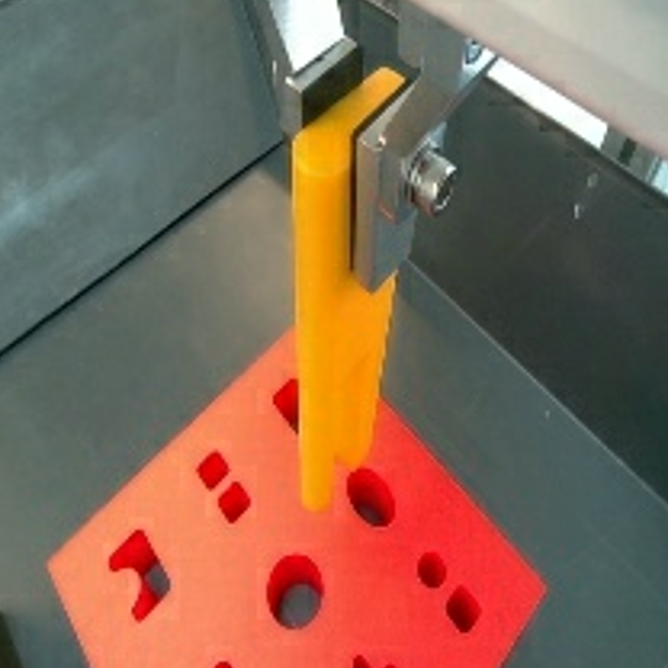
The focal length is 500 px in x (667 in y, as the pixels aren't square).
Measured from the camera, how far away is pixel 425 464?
354 mm

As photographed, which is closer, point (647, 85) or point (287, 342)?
point (647, 85)

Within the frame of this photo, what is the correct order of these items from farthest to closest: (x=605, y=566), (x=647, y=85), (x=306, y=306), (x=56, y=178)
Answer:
(x=56, y=178) > (x=605, y=566) > (x=306, y=306) > (x=647, y=85)

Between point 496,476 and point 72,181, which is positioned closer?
point 496,476

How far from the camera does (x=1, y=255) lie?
44.4 cm

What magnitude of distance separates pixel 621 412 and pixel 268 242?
0.341 meters

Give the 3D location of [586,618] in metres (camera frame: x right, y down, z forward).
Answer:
(0.178, 0.151, 0.354)

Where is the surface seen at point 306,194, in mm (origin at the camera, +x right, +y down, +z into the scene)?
(-7, -27, 129)

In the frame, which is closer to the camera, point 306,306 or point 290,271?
point 306,306

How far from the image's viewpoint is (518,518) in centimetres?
38.7

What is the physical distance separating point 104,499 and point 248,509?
5.35 inches

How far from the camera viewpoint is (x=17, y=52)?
0.432 meters

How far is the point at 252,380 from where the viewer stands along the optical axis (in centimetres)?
38.5

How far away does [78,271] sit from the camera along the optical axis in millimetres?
483

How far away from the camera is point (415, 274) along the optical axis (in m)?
0.499

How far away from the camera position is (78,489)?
396 mm

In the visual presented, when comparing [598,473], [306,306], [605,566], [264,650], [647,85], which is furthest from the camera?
[598,473]

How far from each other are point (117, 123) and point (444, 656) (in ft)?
1.478

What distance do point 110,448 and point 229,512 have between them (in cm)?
12.9

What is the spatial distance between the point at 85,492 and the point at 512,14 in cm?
41.5

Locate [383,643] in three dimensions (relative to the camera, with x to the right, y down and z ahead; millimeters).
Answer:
(30, 141, 301)

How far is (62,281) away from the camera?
1.562ft

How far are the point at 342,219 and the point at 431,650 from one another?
0.240m
